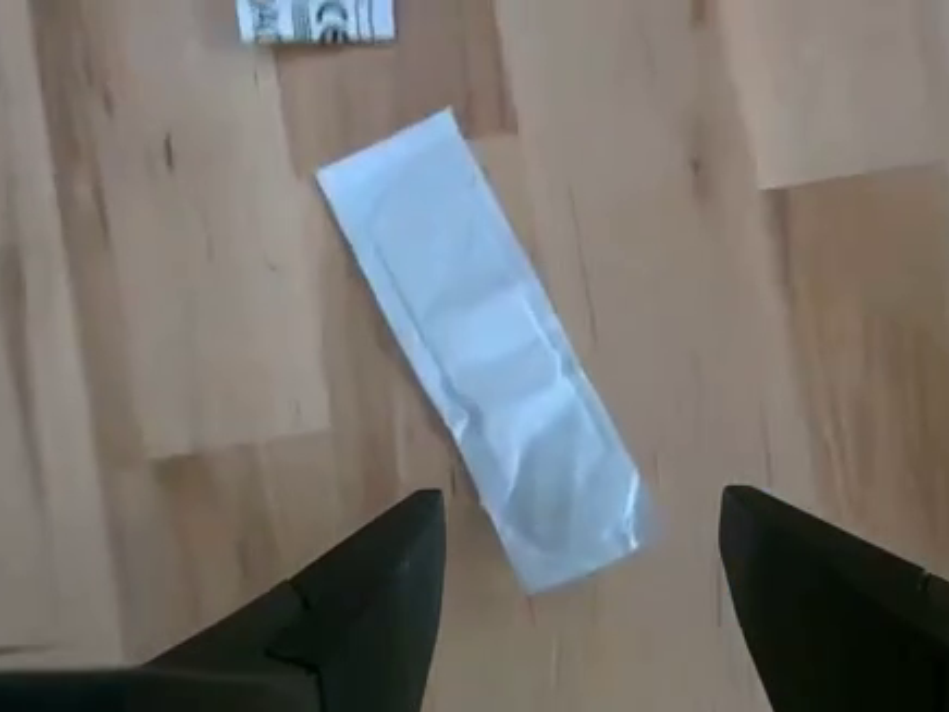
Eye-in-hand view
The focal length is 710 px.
**Question:** What's the biggest dimension of the plain white sachet at <438, 251>? (Unit: inches) No need to be exact.
**Answer:** 4 inches

**Question:** I'd like to know the width of the plain white sachet at <438, 251>. (Unit: inches) No need to be exact.
**Answer:** 1 inch

